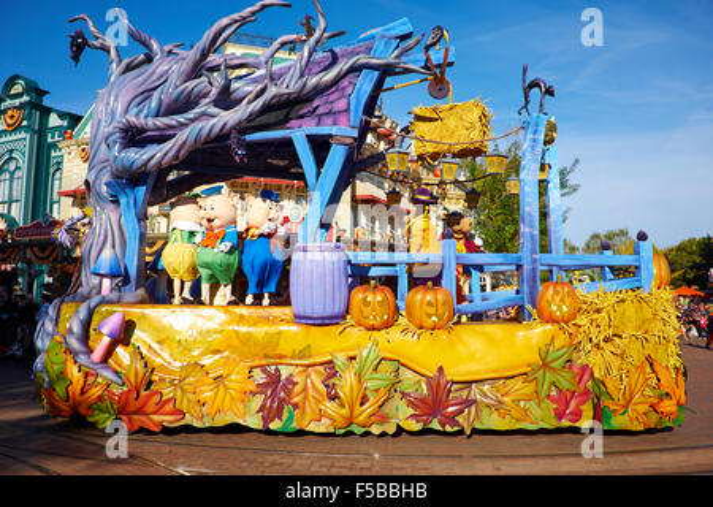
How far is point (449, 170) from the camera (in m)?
6.840
